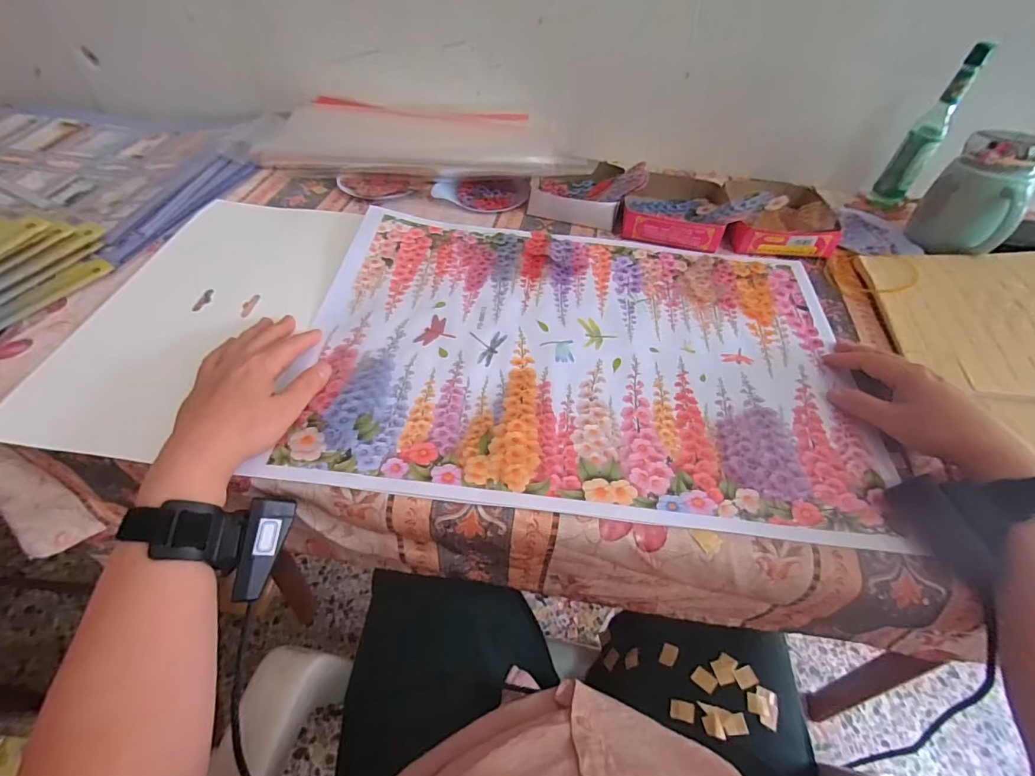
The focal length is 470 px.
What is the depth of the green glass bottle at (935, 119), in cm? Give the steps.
Edges: (987, 41), (879, 207)
Actual size ≈ 25.7 cm
Size in pixels = √((987 - 879)² + (207 - 41)²) = 198 px
Distance = focal length × actual size / size in pixels = 470 × 25.7 / 198 = 61.0 cm
